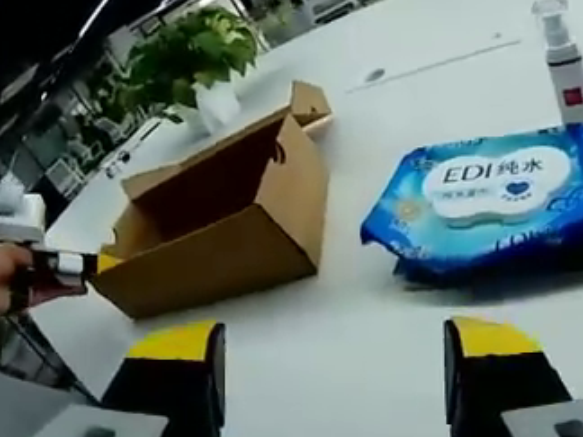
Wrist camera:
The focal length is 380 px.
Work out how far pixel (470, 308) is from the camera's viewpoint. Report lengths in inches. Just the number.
8.8
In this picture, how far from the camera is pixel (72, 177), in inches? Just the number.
197.1
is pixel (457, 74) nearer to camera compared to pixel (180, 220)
yes
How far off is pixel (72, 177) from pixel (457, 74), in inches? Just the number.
227.2
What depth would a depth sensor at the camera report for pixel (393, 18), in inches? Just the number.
30.2
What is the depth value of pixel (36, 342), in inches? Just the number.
82.2
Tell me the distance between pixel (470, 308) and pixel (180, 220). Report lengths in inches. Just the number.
17.4
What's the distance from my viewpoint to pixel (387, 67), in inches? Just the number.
22.7
